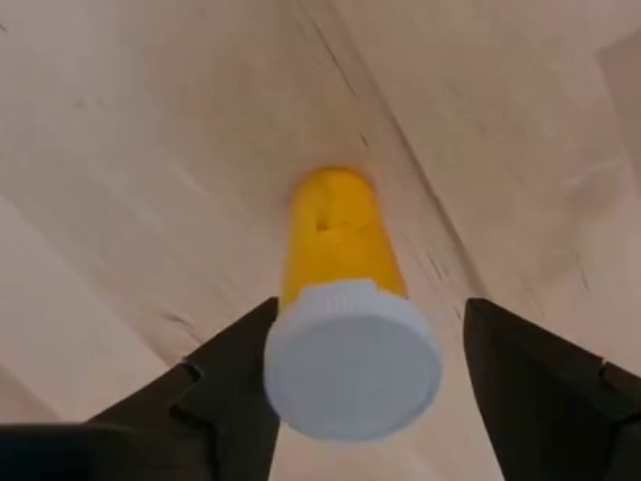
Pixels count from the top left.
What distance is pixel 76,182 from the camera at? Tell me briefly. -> It's 12.8 cm away.
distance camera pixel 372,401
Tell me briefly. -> 7.4 cm from the camera.
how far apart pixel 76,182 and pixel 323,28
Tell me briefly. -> Estimated: 7.1 cm.
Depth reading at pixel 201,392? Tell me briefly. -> Pixel 201,392 sits about 6.6 cm away.
